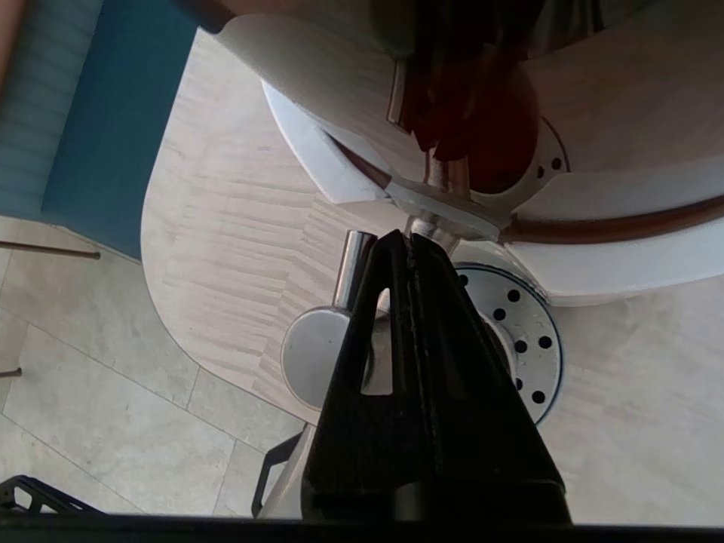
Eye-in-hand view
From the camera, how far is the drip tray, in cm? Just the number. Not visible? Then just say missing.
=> 29.9
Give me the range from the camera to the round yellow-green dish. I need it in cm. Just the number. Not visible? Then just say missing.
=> missing
